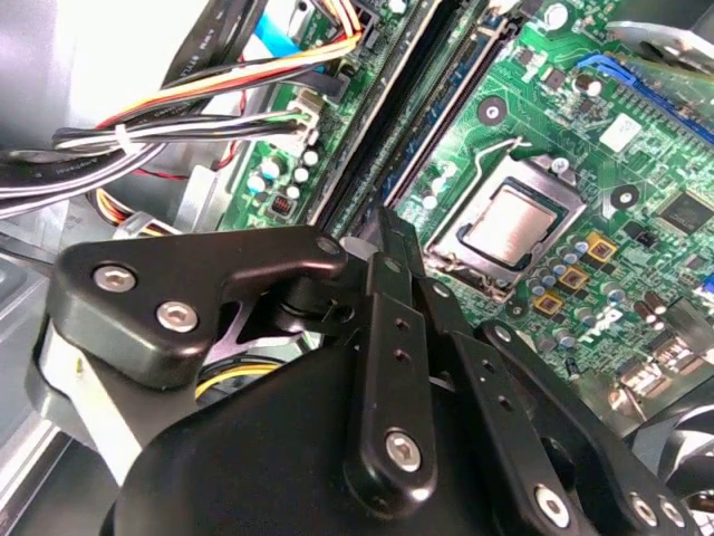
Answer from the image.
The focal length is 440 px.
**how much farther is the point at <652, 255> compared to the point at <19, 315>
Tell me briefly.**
Around 62 millimetres deeper.

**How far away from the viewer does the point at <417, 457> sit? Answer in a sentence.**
Its depth is about 66 millimetres.

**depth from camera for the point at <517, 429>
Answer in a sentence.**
I'd estimate 81 millimetres.

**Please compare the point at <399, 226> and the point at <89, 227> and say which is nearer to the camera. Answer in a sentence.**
The point at <399, 226> is in front.

